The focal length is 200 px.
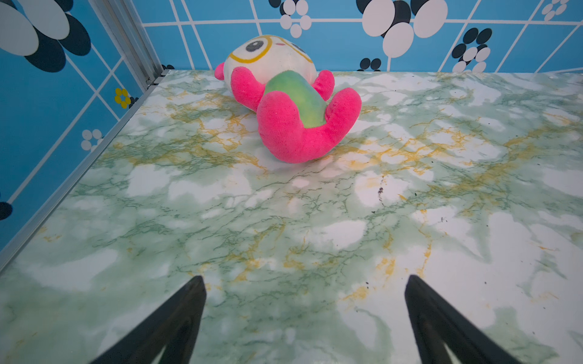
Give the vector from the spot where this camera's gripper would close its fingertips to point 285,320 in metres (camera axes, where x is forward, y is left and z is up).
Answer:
(0.052, 0.013, -0.051)

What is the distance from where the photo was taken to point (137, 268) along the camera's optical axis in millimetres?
165

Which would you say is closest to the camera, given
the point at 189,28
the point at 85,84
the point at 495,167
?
the point at 495,167

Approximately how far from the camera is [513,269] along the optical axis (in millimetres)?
168

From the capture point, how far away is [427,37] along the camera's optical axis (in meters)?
0.380

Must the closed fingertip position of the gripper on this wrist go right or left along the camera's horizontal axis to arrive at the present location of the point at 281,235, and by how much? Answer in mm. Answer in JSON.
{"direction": "left", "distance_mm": 19}

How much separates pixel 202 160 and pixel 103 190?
98 mm

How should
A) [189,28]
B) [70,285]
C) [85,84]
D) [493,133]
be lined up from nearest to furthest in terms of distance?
[70,285], [493,133], [85,84], [189,28]

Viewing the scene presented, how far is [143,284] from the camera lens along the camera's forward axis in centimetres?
15.8

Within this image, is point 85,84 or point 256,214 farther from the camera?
point 85,84

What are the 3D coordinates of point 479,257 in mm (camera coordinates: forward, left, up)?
(174, -149, -72)

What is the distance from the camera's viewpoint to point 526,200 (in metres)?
0.210

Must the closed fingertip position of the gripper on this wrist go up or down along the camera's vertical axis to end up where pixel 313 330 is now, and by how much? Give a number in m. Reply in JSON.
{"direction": "down", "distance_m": 0.055}

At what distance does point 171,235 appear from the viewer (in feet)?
0.599

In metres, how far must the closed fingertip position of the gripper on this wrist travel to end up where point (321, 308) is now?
0.074

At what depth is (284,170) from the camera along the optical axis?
230 millimetres

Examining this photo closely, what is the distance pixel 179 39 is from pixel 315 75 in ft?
0.965

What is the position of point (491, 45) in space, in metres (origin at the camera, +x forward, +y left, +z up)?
(0.390, -0.358, 0.221)

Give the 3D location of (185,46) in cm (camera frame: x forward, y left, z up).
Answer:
(38.3, 22.5, 21.4)

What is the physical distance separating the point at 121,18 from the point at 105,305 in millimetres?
402

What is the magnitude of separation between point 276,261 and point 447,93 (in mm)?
360

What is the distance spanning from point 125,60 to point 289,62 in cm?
33.7

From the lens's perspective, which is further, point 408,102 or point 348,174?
point 408,102

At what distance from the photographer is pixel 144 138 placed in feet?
0.850

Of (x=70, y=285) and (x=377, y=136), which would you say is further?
(x=377, y=136)

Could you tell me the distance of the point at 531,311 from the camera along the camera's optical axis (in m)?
0.151
